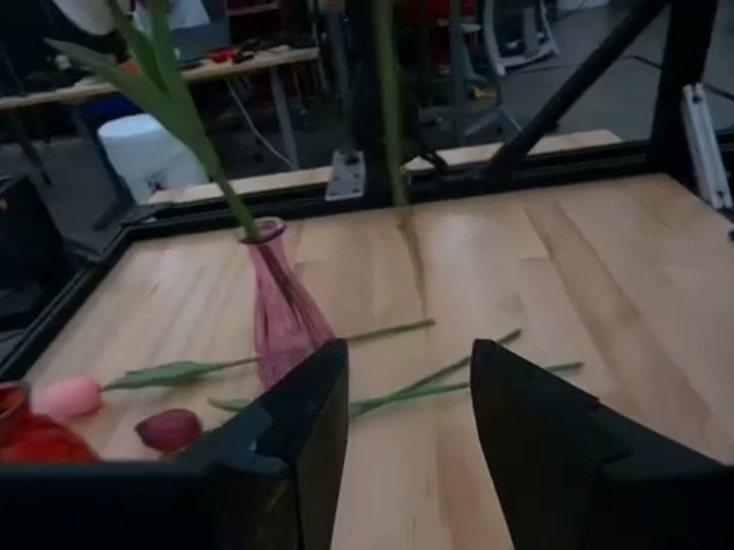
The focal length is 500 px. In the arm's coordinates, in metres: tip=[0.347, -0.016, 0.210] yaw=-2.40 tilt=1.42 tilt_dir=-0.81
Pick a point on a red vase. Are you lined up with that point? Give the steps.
Red vase: at (29, 437)
Going straight down, the gripper lands: below the image
Offset right in the image ≈ -0.233 m
Offset up in the image ≈ 0.124 m
Image right, in the arm's axes = (cos(yaw), sin(yaw)) = (cos(-2.40), sin(-2.40)) = (-0.737, -0.675)
Image up, in the arm's axes = (-sin(yaw), cos(yaw)) = (0.675, -0.737)
Move = offset right * image right + offset up * image up = -0.233 * (-0.737, -0.675) + 0.124 * (0.675, -0.737) = (0.255, 0.066) m
Goal = tip + move = (0.347, -0.016) + (0.255, 0.066) = (0.602, 0.050) m
Distance to move = sqrt(0.255^2 + 0.066^2) = 0.263 m
Lined up (within 0.02 m)? 0.263 >= 0.02, so no
